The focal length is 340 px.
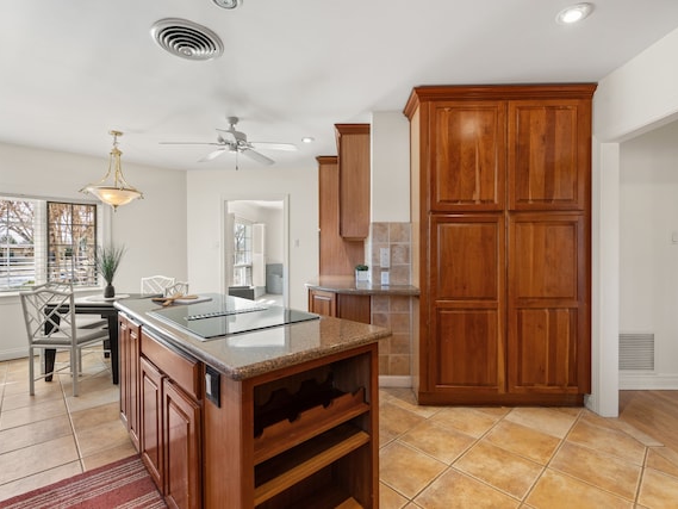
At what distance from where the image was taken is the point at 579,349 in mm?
2548

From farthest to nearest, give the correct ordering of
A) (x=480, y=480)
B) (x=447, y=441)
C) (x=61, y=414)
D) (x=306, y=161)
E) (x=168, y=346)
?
1. (x=306, y=161)
2. (x=61, y=414)
3. (x=447, y=441)
4. (x=480, y=480)
5. (x=168, y=346)

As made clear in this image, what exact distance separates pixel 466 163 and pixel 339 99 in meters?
1.19

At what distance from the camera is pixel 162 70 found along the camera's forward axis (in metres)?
2.38

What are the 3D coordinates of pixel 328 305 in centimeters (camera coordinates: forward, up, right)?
(309, -47, -10)

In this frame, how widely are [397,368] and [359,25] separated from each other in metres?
2.61

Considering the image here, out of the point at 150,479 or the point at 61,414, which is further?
the point at 61,414

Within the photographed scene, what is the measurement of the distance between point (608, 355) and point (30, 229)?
6119 millimetres

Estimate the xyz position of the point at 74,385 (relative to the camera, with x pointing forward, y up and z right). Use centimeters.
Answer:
(289, -112, -226)

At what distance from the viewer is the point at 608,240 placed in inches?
97.5

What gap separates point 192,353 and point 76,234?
14.6ft

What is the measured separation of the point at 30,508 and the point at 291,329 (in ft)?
5.20

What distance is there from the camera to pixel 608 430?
7.46 feet

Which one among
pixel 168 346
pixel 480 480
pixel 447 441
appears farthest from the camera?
pixel 447 441

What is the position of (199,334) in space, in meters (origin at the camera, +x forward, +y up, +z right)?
(1.30, -0.31, -0.54)

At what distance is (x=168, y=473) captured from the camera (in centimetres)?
147

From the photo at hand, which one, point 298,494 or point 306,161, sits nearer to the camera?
point 298,494

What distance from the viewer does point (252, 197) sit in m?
5.24

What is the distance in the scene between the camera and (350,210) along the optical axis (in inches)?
137

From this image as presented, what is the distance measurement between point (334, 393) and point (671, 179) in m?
3.42

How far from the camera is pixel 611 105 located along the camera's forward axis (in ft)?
7.90

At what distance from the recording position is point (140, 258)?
16.1 ft

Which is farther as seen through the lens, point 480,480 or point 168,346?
point 480,480
